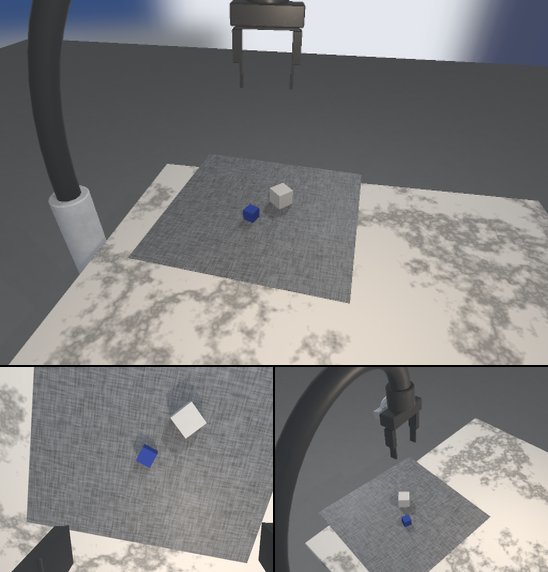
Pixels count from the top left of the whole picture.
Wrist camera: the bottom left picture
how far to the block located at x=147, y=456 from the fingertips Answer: Around 0.279 meters, I'd say.
